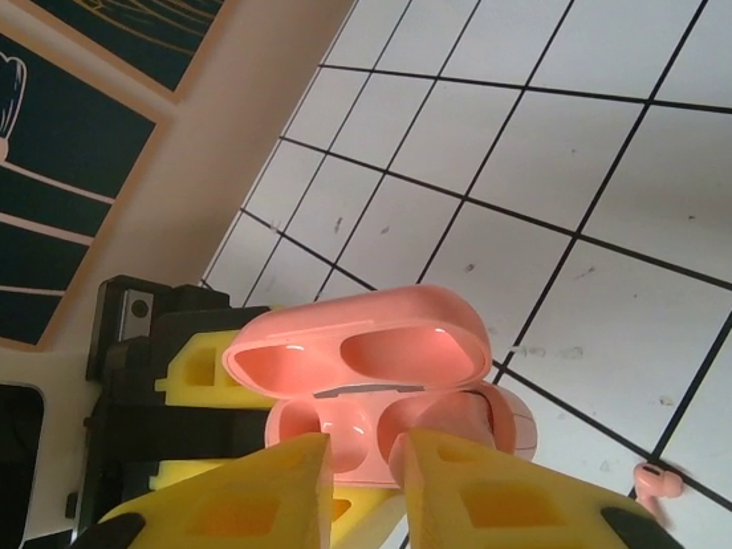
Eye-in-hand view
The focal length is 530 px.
How far do you reckon the spot at pixel [426, 345] is from the spot at pixel [605, 444] in centimeters? Digits only.
24.0

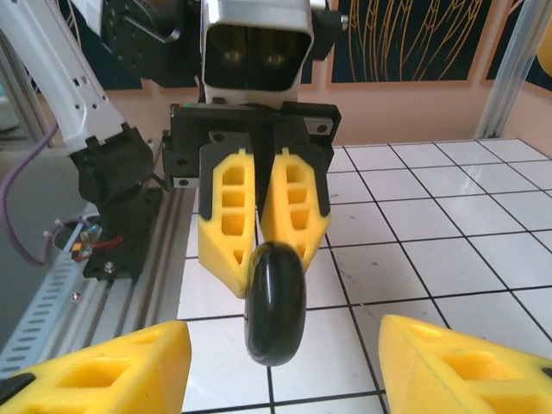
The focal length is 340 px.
How far do you reckon the spot at pixel [404, 163] is from the spot at pixel [492, 291] in centimeters? Digits only.
32.1

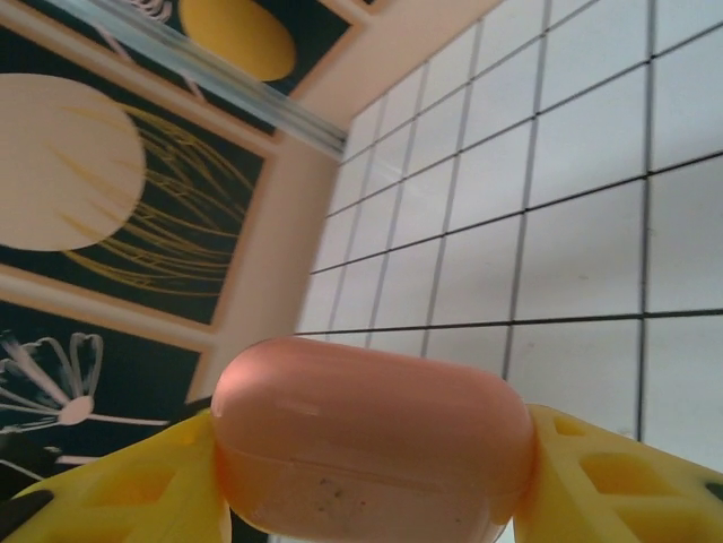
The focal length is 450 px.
How far do you reckon the spot at pixel [163, 408] is from the spot at pixel [89, 284] in centimeters? Digits only.
20.6

